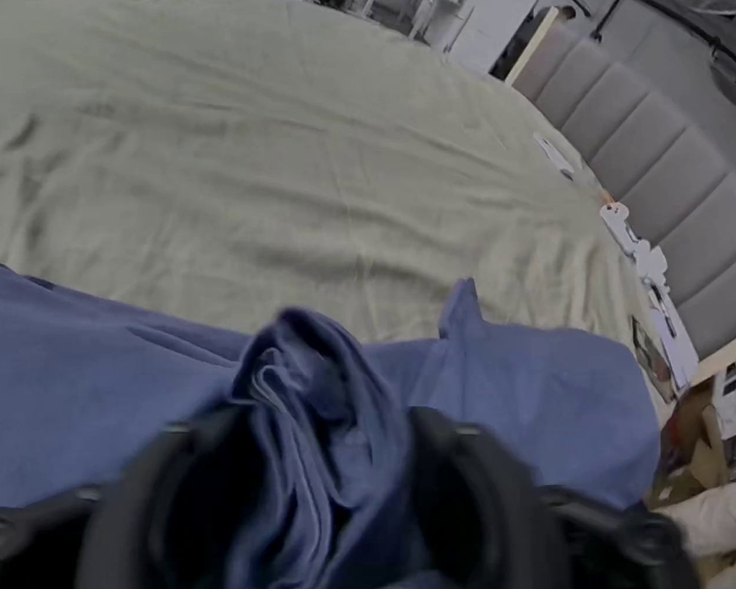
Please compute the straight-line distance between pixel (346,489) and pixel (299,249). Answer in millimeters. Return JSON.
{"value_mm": 133}
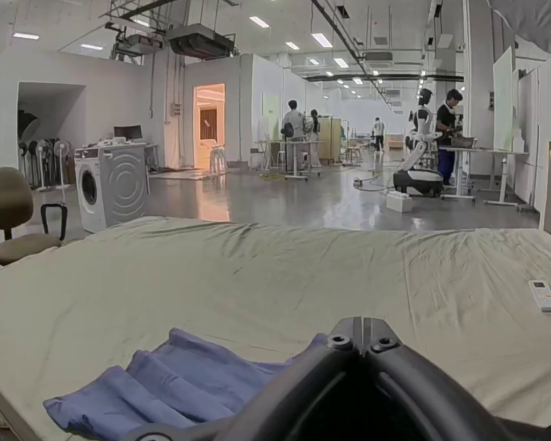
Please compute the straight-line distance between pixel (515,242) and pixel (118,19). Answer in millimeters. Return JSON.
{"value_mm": 7788}
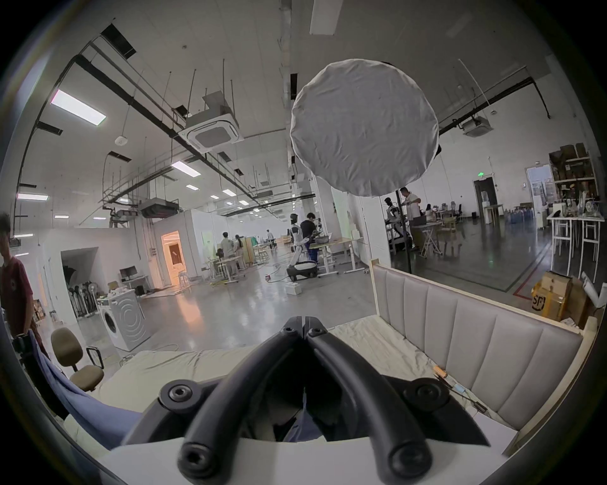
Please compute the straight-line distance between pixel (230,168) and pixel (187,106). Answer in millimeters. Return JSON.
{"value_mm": 4288}
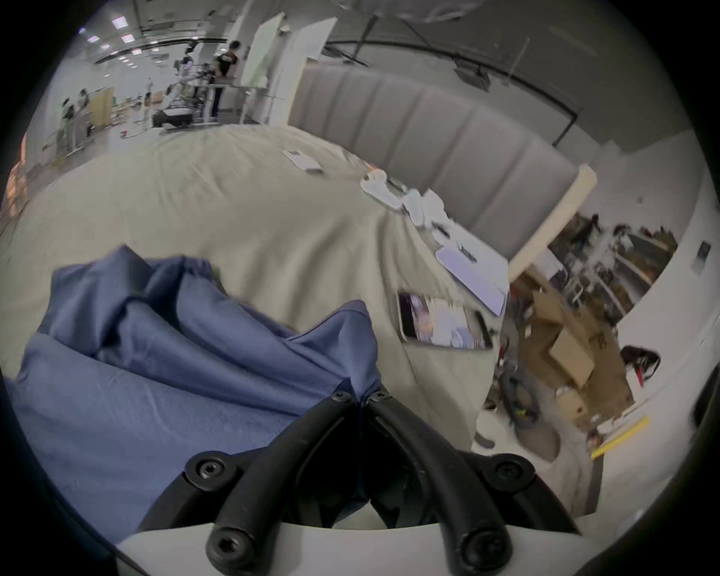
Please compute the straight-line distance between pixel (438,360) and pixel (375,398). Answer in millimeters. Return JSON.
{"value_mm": 149}
